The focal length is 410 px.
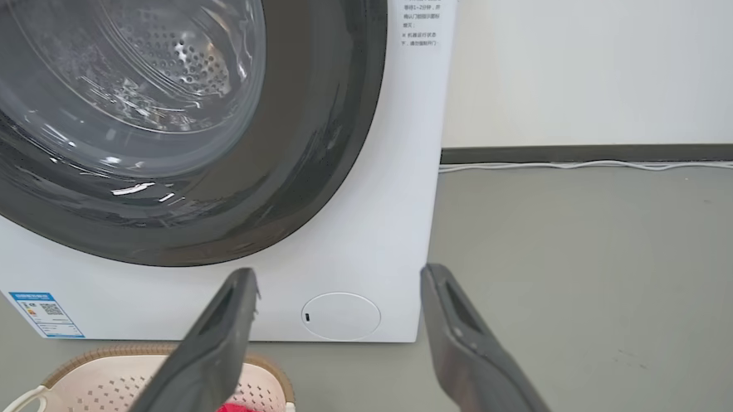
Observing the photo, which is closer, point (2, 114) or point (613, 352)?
point (2, 114)

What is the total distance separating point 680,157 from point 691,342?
0.520 metres

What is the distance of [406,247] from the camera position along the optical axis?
0.480 m

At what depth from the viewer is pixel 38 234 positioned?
16.40 inches

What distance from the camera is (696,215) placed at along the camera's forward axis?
80.6 cm

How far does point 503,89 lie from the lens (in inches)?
33.98

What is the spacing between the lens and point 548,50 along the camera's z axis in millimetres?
810

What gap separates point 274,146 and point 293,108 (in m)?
0.043

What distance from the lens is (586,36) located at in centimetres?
79.2

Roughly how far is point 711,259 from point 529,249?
0.296m

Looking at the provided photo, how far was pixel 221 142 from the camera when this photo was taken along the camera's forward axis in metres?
0.387

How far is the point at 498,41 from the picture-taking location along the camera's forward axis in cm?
79.6

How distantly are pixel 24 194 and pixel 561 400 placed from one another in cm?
68.0

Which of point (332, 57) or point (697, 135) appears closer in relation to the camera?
point (332, 57)

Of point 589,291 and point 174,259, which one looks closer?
point 174,259

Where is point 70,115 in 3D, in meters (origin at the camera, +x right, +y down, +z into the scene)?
(-0.303, -0.093, 0.391)

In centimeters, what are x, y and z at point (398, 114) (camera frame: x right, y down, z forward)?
(2.9, -8.3, 37.8)
